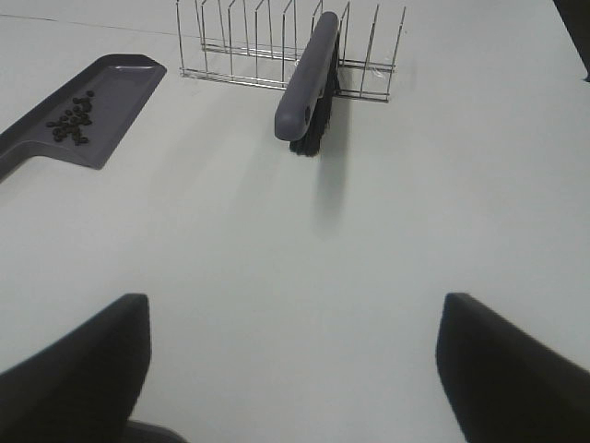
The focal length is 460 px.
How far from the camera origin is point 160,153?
54.3 cm

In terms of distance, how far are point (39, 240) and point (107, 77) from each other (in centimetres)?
29.4

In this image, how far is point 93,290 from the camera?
0.412 m

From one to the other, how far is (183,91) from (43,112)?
0.174 metres

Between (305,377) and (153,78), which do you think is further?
(153,78)

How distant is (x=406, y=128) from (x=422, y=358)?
1.019 ft

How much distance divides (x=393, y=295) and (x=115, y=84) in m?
0.473

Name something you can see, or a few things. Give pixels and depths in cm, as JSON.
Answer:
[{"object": "brush", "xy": [308, 84], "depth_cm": 41.6}]

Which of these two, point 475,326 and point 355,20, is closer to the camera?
point 475,326

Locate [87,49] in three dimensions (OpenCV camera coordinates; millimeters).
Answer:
(-315, -236, 705)

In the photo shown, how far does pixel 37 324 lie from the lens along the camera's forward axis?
388mm

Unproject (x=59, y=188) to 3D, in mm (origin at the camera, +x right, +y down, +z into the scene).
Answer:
(-253, -18, 499)

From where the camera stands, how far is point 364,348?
0.380 metres

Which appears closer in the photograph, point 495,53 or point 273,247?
point 273,247

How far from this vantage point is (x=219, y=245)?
449 mm

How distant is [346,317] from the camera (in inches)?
15.72

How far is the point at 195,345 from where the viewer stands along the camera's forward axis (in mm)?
378

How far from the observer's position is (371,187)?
510 millimetres
